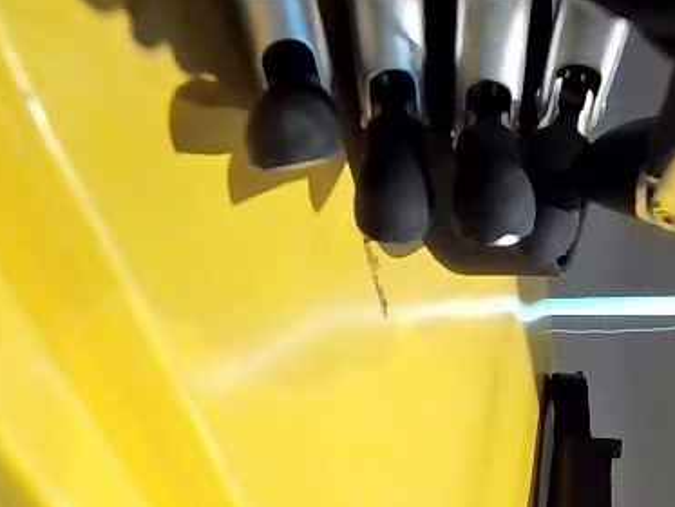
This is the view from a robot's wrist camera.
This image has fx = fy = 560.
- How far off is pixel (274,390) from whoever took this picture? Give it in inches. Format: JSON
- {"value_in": 4.6}
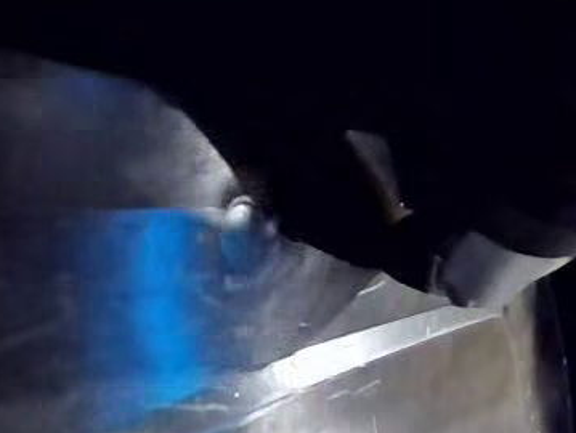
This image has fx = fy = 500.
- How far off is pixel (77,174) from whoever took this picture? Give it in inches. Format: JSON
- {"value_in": 3.1}
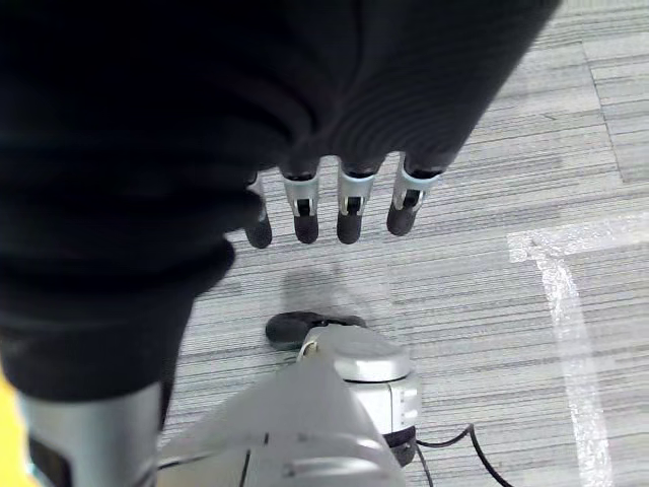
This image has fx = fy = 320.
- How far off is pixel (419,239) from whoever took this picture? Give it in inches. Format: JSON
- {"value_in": 23.7}
